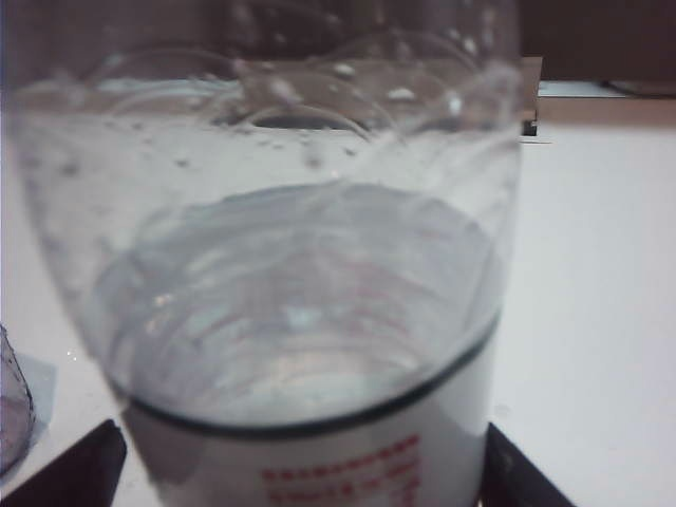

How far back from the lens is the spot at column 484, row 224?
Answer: around 35.1 cm
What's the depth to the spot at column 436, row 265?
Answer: around 31.4 cm
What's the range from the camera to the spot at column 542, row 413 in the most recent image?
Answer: around 20.1 cm
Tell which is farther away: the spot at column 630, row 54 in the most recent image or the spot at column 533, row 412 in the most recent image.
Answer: the spot at column 630, row 54 in the most recent image
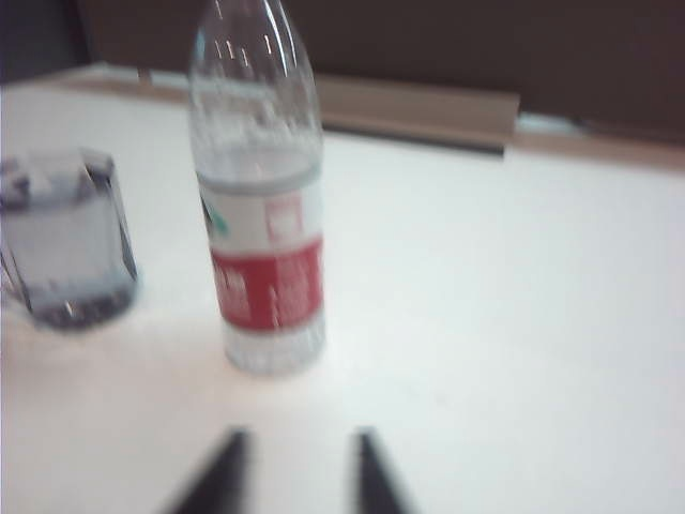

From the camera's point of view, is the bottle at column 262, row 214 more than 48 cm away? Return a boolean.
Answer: false
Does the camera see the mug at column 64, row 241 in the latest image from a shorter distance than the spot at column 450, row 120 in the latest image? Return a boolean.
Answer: true
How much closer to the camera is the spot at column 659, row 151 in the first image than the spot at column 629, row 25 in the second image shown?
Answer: 16.4 cm
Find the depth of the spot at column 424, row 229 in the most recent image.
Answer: around 45.1 cm
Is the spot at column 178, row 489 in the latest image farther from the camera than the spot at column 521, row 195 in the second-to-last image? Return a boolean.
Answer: false
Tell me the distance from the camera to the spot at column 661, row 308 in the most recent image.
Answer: around 35.2 cm
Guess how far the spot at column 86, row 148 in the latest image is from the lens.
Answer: around 63.0 cm
